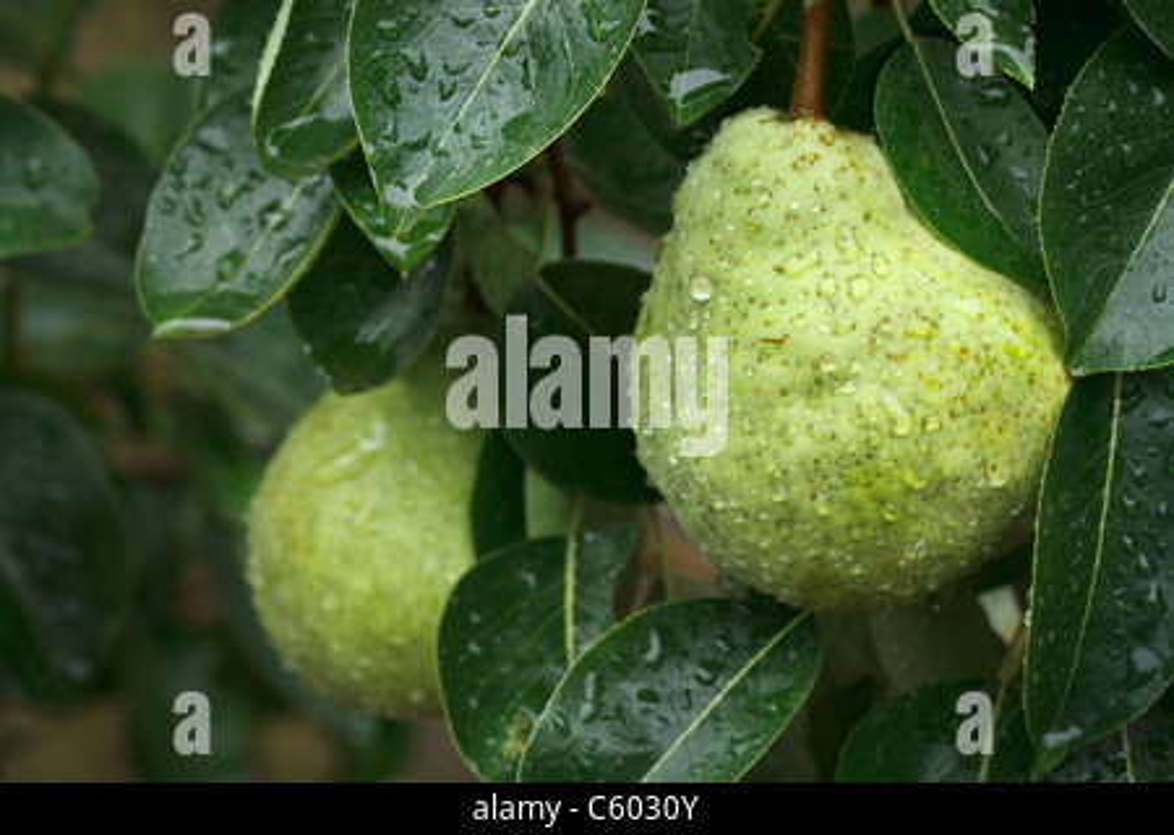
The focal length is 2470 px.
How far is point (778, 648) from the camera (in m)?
0.474
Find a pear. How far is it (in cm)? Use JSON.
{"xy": [846, 374], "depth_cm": 42.0}
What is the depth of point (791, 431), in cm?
42.2
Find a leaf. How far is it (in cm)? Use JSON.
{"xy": [677, 695], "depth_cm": 46.7}
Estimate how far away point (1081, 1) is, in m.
0.459
